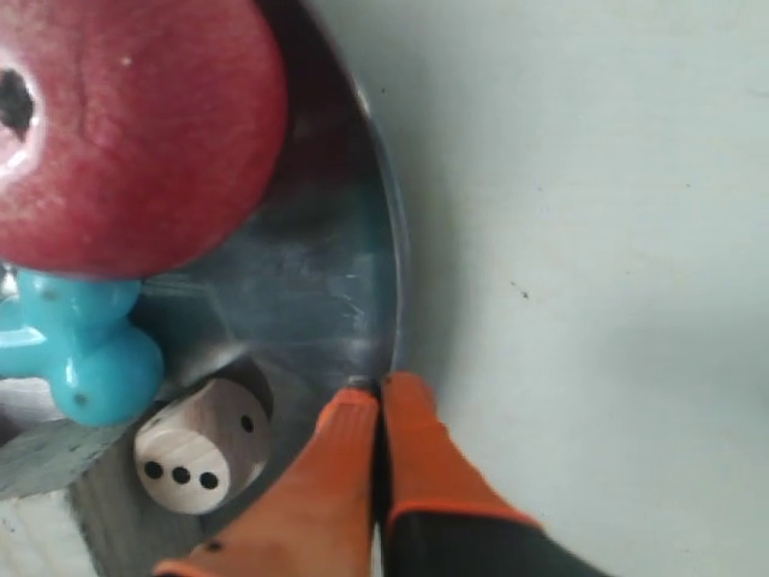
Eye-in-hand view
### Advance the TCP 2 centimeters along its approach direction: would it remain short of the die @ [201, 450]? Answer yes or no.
Yes.

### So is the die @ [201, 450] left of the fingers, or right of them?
Left.

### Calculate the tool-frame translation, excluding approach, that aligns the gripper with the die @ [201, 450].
Left: 4.9 centimeters; down: 3.2 centimeters.

